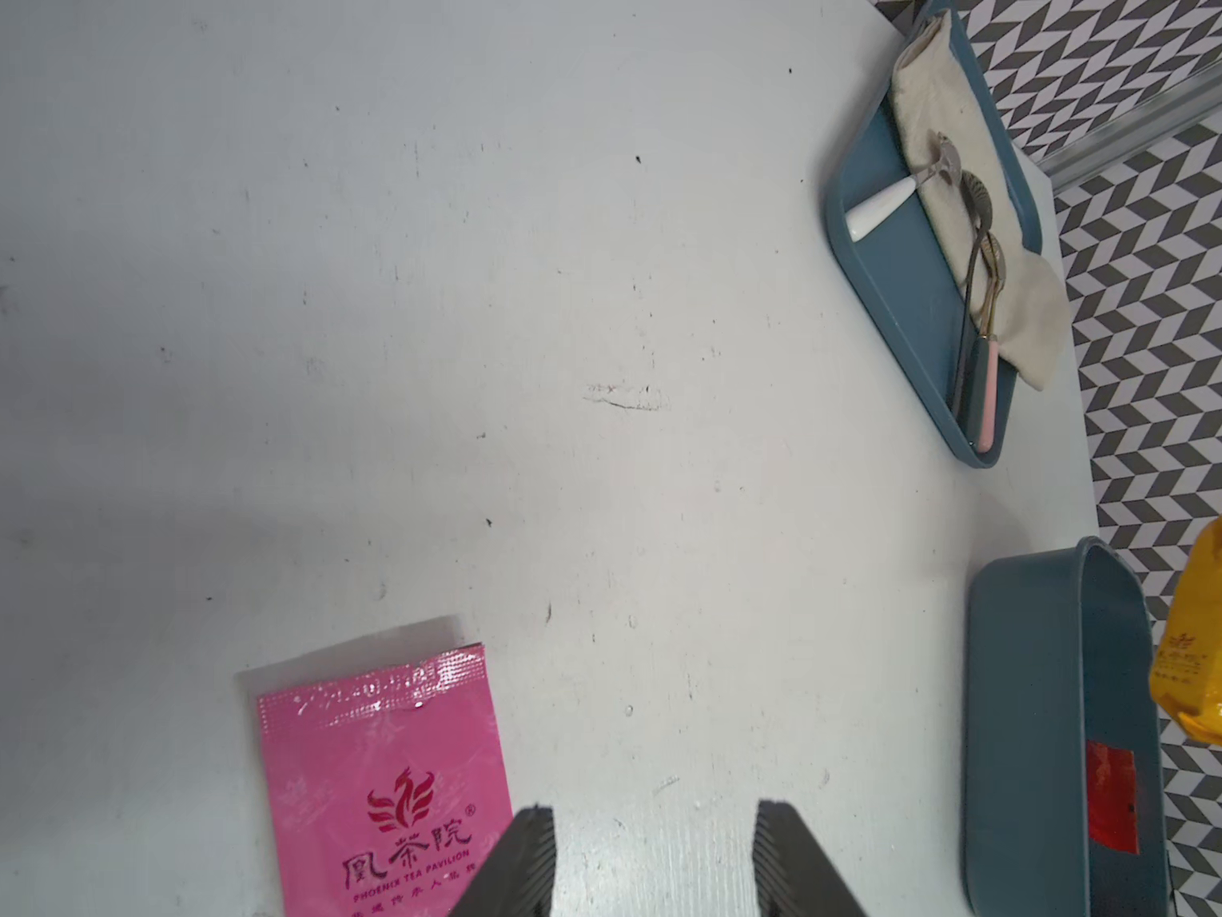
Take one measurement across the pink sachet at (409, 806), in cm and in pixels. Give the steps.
True size ≈ 6.0 cm
Edges: (274, 826), (507, 793)
Size in the image = √((507 - 274)² + (826 - 793)²) = 235 px
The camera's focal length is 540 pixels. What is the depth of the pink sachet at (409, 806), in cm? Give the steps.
Depth = focal length × true size / size in the image = 540 × 6.0 / 235 = 13.8 cm
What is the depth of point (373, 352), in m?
0.162
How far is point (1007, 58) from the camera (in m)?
0.477
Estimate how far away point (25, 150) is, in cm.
12.3
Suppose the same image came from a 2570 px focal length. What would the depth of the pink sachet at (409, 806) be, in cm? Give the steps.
Depth = focal length × true size / size in the image = 2570 × 6.0 / 235 = 65.6 cm
